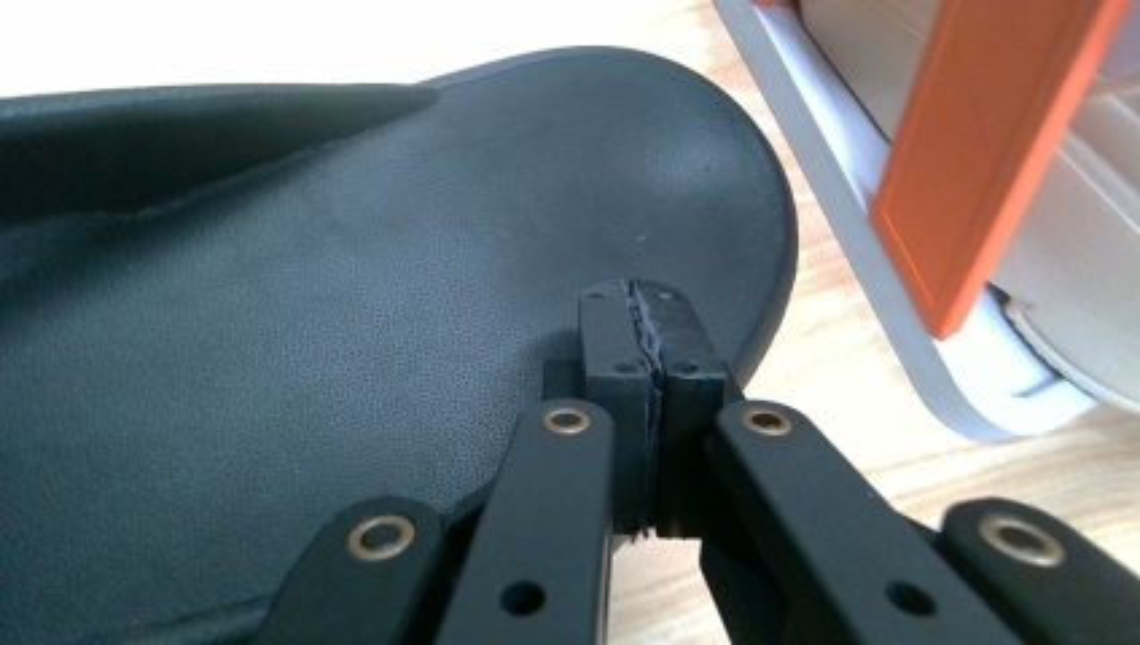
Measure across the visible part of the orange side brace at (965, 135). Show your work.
Real span ≈ 3.2 cm
Opposite edges: (906, 105), (1042, 174)
Span in pixels = √((1042 - 906)² + (174 - 105)²) = 153 px
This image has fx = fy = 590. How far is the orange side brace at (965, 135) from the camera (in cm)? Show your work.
Depth = focal length × real span / span in pixels = 590 × 3.2 / 153 = 12.3 cm
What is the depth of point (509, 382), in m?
0.109
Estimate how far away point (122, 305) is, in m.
0.102
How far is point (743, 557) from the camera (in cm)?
7.1
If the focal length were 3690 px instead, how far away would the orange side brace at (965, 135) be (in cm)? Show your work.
Depth = focal length × real span / span in pixels = 3690 × 3.2 / 153 = 77.2 cm
